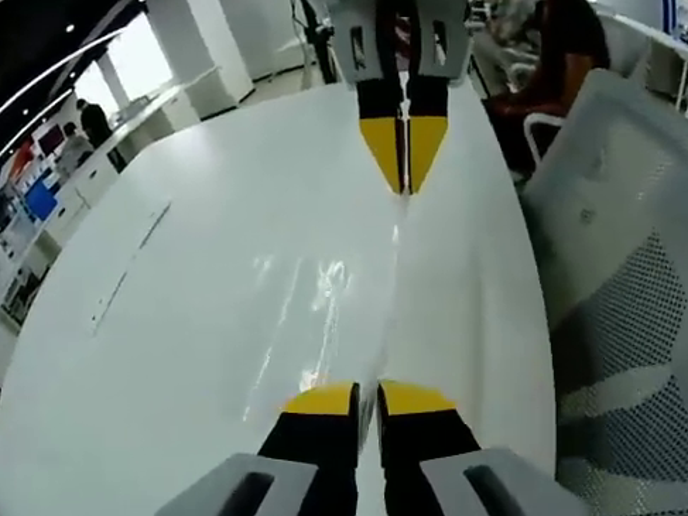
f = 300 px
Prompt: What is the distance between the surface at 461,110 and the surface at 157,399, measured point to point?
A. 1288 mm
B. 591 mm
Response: B

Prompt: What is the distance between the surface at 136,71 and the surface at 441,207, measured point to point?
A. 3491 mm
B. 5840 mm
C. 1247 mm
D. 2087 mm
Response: B

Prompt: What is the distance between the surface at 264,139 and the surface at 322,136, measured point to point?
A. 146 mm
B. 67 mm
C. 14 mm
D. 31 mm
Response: A

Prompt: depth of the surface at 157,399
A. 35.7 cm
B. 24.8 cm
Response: B

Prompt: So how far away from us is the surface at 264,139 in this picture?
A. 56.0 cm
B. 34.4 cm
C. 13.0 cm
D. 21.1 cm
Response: A

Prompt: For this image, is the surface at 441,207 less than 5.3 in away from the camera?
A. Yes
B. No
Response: B

